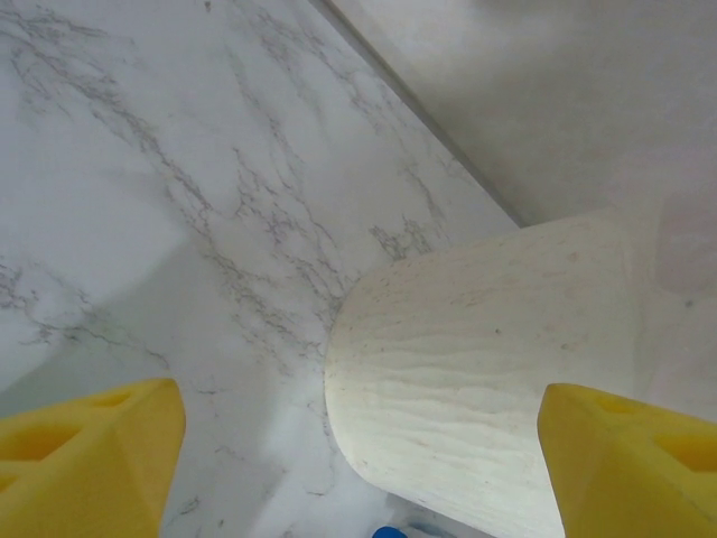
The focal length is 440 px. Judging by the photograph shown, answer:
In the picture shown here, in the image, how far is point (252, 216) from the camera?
0.340 meters

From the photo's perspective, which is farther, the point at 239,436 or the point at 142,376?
the point at 239,436

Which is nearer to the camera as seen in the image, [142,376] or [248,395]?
[142,376]

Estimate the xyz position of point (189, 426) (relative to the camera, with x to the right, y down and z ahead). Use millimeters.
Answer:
(-110, 105, 286)

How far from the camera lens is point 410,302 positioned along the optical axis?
32.3 centimetres

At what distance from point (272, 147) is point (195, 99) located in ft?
0.228

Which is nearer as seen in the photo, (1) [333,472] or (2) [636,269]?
(2) [636,269]

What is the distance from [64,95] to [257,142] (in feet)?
0.433

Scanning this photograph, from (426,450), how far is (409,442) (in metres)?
0.014

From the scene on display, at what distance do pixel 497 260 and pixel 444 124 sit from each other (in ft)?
1.092

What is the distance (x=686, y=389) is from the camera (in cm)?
17.7

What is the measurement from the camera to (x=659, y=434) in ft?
0.227

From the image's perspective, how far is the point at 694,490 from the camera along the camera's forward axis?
0.182 feet

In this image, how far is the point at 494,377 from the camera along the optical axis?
0.246 metres

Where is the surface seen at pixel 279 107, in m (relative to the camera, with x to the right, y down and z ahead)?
(-0.066, -0.136, 0.372)

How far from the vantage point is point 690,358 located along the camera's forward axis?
179 mm

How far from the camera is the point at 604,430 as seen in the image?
0.074 meters
